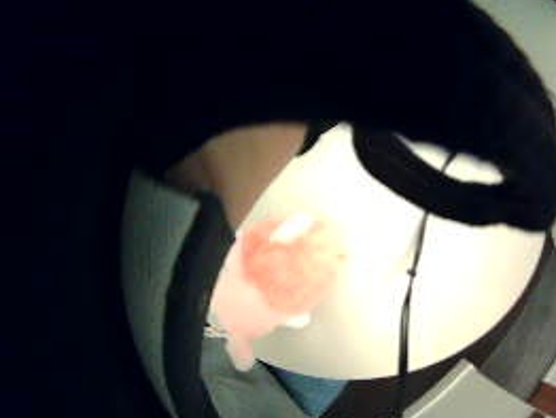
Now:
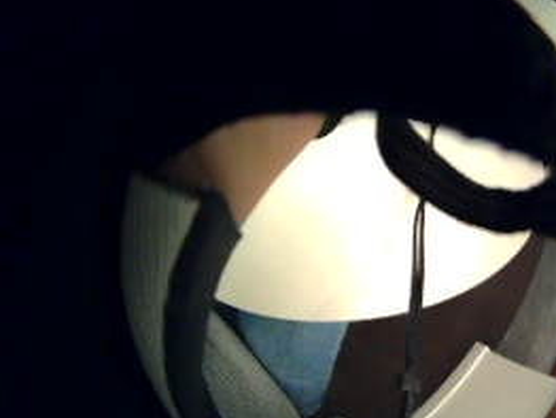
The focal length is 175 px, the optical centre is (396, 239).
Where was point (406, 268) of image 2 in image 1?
[396, 355]
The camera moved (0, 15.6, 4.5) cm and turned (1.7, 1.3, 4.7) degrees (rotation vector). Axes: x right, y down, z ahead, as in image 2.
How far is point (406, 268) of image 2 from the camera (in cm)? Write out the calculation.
Match in image 1: (396, 355)
Lens distortion: too large to triangulate
Depth by eye: about 18.0 cm
